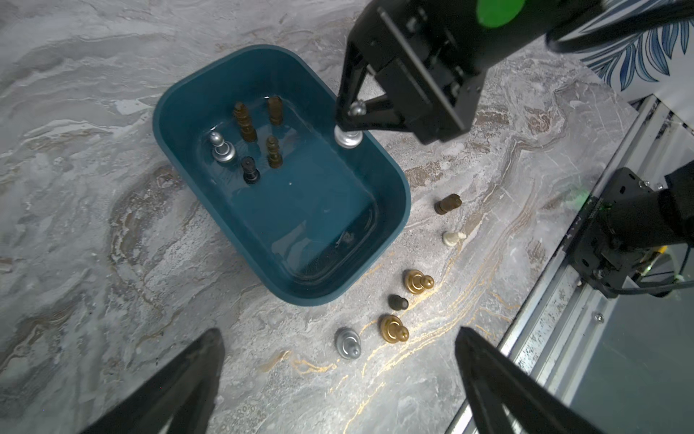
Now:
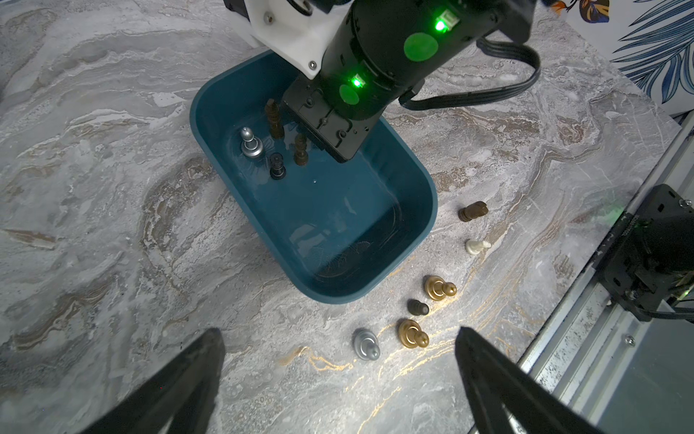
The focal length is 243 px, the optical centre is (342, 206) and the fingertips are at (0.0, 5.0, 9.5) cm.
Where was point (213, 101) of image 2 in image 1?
[178, 106]
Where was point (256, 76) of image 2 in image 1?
[224, 78]
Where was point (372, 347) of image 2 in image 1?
[353, 346]
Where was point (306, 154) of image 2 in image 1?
[279, 156]
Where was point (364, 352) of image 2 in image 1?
[346, 351]
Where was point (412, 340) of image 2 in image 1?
[394, 335]
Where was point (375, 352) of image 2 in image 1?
[356, 350]
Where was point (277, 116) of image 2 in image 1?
[247, 119]
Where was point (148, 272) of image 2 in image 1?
[118, 288]
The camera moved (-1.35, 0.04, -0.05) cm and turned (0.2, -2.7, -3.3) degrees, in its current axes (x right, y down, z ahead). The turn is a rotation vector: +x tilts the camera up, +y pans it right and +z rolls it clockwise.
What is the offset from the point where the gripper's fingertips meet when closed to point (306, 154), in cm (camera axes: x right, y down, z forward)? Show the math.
In image 1: (279, 156)
Lens distortion: small
With the camera's turn undone = (279, 156) rotated by (-0.2, 2.7, 3.3) degrees = (294, 154)
Disparity in x = 294 - 306 = -12 px
Pixels from centre = 294 - 342 = -48 px
Depth = (focal length * move right - pixels from centre * move ahead) / disparity = (243 * (-1.35) - (-48) * (-0.05)) / (-12) = (-328.05 - 2.4) / (-12) = -330.45 / (-12) = 27.5 cm
Right of the camera ~ -4.1 cm
Down from the camera ~ -5.4 cm
Offset = (right, down, depth) - fingertips = (-4.1, -5.4, 27.5) - (0.0, 5.0, 9.5) = (-4.1, -10.4, 18.0) cm
Would closing now pinch that exact spot? no
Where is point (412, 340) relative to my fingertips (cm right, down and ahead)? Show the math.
In image 1: (394, 335)
Lens distortion: small
With the camera's turn undone = (394, 335) rotated by (-0.2, 2.7, 3.3) degrees = (399, 341)
Disparity in x = 399 - 412 = -13 px
Pixels from centre = 399 - 342 = 57 px
Depth = (focal length * move right - pixels from centre * move ahead) / disparity = (243 * (-1.35) - 57 * (-0.05)) / (-13) = (-328.05 - (-2.85)) / (-13) = -325.2 / (-13) = 25.0 cm
Right of the camera ~ 7.3 cm
Down from the camera ~ 13.0 cm
Offset = (right, down, depth) - fingertips = (7.3, 13.0, 25.0) - (0.0, 5.0, 9.5) = (7.3, 8.0, 15.5) cm
Would closing now pinch that exact spot? no
